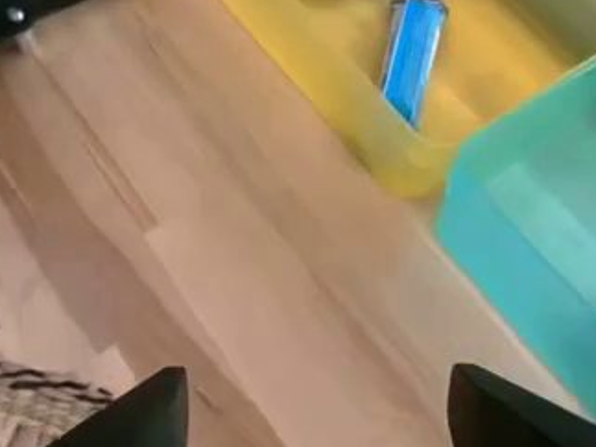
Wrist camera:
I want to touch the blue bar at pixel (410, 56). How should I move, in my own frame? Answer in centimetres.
right: 8.0, up: 5.9, forward: 30.7
